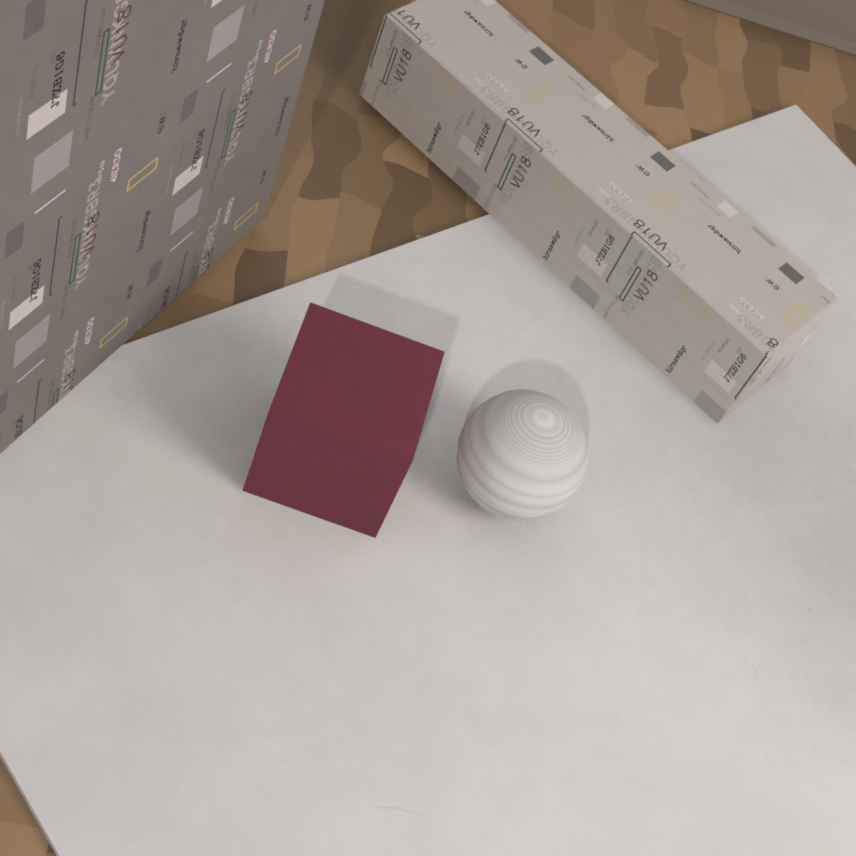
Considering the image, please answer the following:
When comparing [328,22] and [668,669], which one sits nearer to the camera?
[668,669]

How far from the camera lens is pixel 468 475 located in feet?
1.58

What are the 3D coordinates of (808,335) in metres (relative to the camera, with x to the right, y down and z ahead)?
(0.141, -0.034, 0.560)

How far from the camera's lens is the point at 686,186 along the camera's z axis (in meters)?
0.56

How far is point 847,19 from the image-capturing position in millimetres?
699

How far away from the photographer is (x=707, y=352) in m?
0.54

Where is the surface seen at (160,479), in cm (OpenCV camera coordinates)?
(-8.4, 1.6, 47.2)

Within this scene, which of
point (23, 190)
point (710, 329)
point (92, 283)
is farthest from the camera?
point (710, 329)

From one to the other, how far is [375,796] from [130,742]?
0.07 metres

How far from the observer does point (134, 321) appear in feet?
1.62

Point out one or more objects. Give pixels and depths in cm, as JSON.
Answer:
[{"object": "cube", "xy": [344, 420], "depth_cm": 44.8}]

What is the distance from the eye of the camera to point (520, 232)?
0.57m

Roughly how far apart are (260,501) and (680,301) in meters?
0.17

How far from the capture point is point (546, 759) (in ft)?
1.49

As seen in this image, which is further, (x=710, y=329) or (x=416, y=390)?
(x=710, y=329)

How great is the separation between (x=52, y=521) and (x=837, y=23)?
0.45 m

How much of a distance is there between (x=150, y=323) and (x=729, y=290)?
0.20 metres

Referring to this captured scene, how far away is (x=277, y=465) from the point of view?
0.46 m
